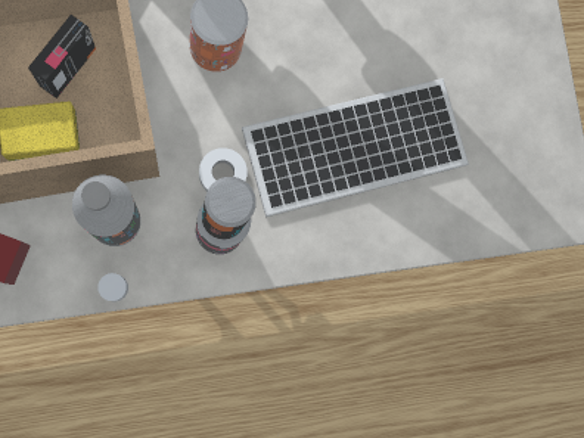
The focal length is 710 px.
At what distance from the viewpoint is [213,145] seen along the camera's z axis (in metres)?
0.991

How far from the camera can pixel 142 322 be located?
1.633 meters

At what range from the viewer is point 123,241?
2.990ft

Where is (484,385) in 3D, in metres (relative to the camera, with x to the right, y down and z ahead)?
(0.463, 0.403, 1.739)

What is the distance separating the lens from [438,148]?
1023 mm

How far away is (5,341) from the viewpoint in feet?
5.183

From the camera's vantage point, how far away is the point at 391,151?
3.330 feet

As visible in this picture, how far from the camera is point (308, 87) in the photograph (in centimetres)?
102.3

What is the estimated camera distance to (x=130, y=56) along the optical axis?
0.817m

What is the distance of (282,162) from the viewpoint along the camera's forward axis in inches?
38.86

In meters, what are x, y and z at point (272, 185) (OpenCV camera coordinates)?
(-0.028, -0.047, 0.979)

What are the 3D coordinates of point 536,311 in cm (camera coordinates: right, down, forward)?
(59.8, 22.9, 178.2)
